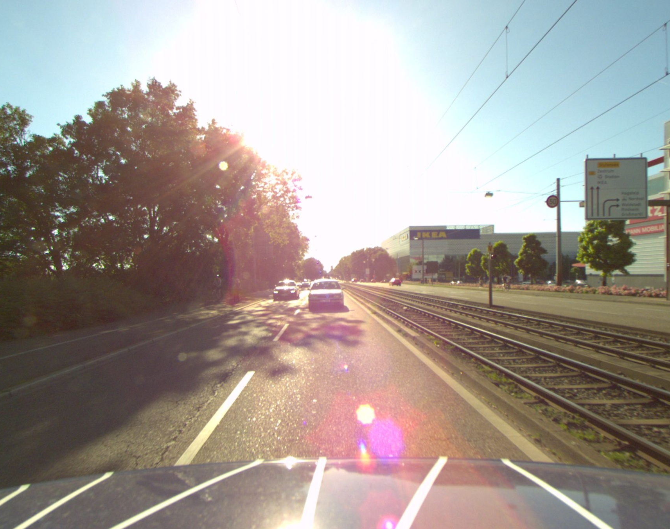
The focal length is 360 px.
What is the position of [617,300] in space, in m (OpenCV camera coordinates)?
(18.04, 2.35, 23.47)

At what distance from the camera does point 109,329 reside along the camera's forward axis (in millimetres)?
11914

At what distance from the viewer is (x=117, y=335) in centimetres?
1043

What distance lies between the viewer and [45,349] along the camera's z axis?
8.35 m

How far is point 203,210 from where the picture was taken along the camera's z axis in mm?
19033

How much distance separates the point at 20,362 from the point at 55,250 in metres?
13.0

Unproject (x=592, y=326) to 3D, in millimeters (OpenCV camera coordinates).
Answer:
(8268, 2028, 11724)

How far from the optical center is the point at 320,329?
11.0 metres

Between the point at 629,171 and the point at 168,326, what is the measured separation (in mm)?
25272

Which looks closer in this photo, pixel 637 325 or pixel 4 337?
pixel 4 337

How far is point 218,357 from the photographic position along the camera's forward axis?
7.48m

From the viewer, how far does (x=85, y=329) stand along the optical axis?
39.5 feet

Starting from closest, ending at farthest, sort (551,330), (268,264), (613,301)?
(551,330)
(613,301)
(268,264)

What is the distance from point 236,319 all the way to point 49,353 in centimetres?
728

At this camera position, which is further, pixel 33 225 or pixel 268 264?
pixel 268 264

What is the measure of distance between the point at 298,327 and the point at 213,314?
696 centimetres

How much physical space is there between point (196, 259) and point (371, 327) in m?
15.8

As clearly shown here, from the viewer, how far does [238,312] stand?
17.5m

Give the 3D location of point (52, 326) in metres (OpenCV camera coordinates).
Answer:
(-8.61, 1.88, 10.42)

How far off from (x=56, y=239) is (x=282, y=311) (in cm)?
1351

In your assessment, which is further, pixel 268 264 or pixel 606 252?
pixel 268 264

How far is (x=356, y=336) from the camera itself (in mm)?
9356

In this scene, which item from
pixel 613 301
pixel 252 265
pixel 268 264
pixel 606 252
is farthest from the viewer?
pixel 268 264
